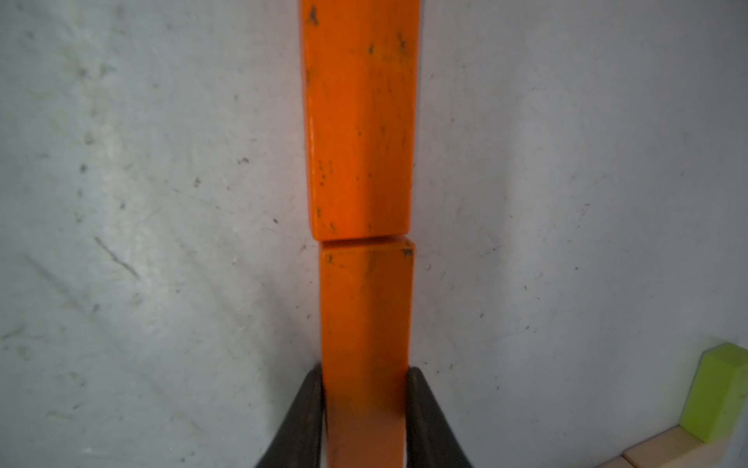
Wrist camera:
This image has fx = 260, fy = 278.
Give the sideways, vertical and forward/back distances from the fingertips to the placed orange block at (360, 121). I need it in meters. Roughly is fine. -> Head 0.00 meters left, 0.08 meters up and 0.01 meters forward.
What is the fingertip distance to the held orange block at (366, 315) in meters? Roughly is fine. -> The gap is 0.03 meters.
